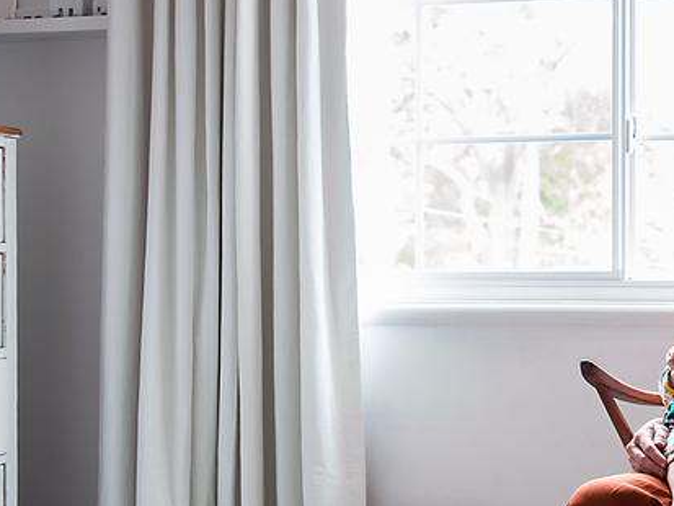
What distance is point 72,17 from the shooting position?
2.99 metres

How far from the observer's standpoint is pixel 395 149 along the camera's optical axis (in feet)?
9.76

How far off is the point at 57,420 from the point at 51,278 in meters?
0.36

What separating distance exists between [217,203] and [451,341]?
2.02 feet

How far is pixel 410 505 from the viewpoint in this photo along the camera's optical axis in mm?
2830

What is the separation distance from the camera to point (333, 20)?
276 centimetres

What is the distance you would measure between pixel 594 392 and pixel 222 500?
2.84 ft

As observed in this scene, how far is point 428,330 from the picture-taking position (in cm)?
281

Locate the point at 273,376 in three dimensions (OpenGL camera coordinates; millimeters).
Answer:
(-142, -280, -2809)

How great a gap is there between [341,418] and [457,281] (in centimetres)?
43

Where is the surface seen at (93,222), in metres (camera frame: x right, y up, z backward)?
(-0.60, 0.07, -3.11)

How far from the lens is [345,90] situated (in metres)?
2.75

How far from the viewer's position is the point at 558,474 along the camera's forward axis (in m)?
2.72

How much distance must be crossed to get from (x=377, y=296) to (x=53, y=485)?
966 mm

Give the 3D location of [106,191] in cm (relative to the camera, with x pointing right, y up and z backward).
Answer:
(-52, 14, -286)

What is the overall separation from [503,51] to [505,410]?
0.85 m

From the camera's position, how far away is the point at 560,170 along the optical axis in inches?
112

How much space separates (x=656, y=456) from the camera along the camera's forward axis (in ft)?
6.57
